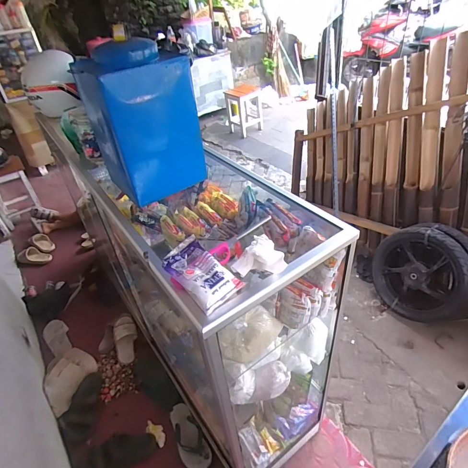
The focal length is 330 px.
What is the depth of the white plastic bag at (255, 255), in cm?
62.0
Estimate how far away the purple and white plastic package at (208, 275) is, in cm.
57.8
